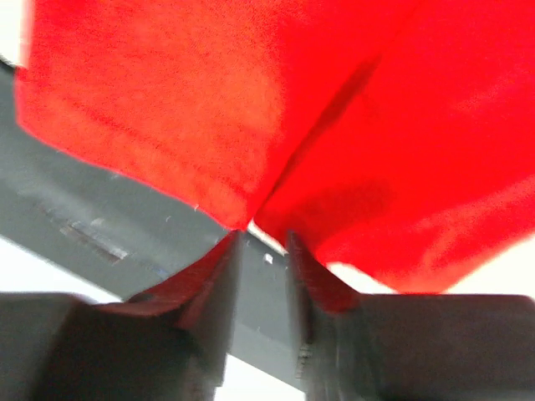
Question: Should the end effector go left or right so it's aligned with the red cloth @ (366, 127)? Use a full sentence.
Answer: To reach the red cloth @ (366, 127), the hand has to go right.

